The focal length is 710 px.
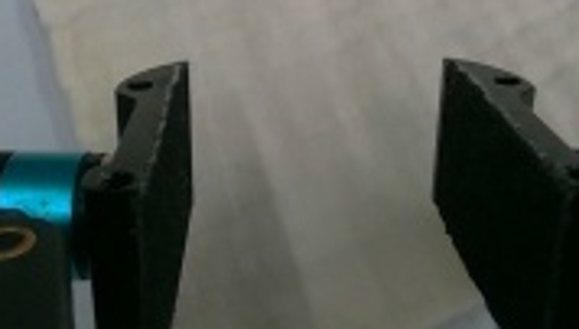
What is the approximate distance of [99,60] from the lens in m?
0.132

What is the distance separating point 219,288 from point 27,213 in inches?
1.83

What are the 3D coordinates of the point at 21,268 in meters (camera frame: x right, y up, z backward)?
(-0.024, -0.009, -0.063)

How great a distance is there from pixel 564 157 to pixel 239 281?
58mm

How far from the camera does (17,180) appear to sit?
0.075 meters

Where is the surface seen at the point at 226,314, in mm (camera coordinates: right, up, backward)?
(-10, -23, -113)

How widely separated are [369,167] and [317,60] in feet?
0.075

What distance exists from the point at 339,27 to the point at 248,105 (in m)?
0.023

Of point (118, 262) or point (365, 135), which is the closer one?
point (118, 262)

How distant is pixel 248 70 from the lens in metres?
0.130

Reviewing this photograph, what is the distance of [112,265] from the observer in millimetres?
70

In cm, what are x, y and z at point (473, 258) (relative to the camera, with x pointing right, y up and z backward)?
(2.2, -1.1, -9.0)

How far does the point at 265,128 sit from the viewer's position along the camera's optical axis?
12.5 centimetres

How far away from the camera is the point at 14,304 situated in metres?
0.059

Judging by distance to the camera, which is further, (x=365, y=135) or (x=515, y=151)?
(x=365, y=135)

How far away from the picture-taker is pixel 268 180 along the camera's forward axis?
122mm

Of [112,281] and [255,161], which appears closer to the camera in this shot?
[112,281]

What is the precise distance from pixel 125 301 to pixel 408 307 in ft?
0.181

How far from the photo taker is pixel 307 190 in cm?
12.1

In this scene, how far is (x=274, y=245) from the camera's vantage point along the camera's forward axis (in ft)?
0.385

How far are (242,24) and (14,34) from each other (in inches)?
1.79
